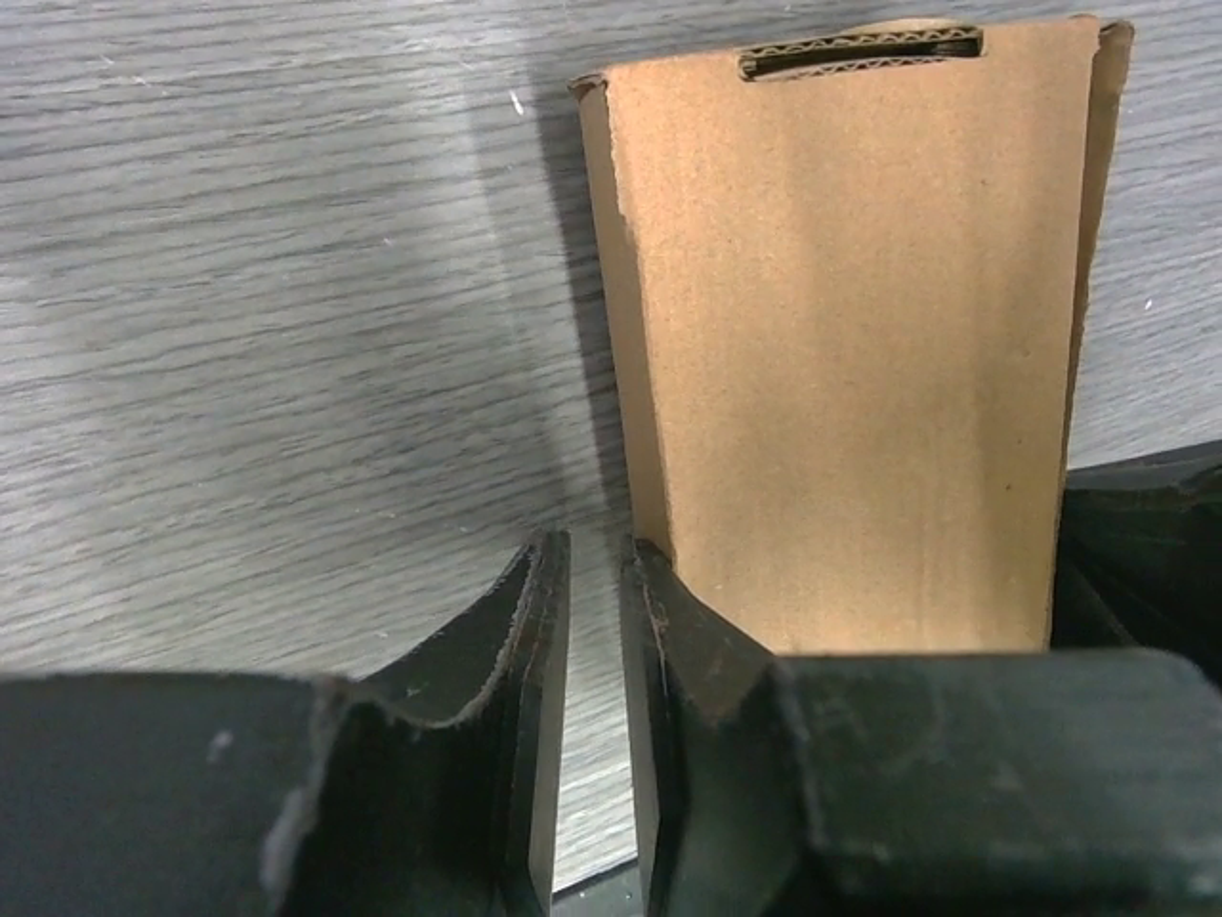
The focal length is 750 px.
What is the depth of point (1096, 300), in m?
0.192
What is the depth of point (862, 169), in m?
0.119
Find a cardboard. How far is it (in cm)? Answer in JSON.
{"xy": [846, 220], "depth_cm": 12.0}
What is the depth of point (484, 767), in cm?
5.2
